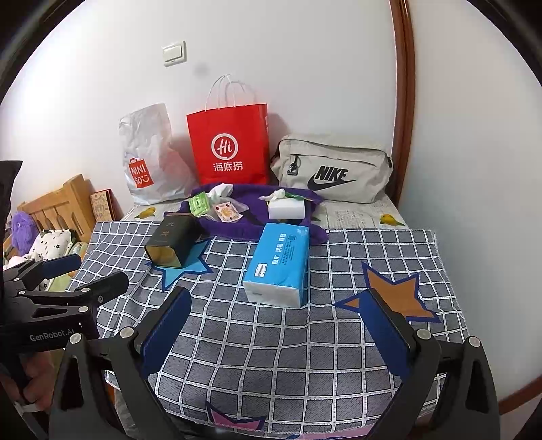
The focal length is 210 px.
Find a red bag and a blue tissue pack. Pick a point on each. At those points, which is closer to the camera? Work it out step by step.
Red bag: at (228, 138), depth: about 55.8 cm
Blue tissue pack: at (273, 277), depth: about 30.7 cm
Comparison: 30.7 < 55.8
Answer: blue tissue pack
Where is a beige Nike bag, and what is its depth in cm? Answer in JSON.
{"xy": [337, 167], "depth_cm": 55.8}
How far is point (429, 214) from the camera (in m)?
0.53
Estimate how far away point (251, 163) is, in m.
0.60
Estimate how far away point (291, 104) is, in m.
0.61
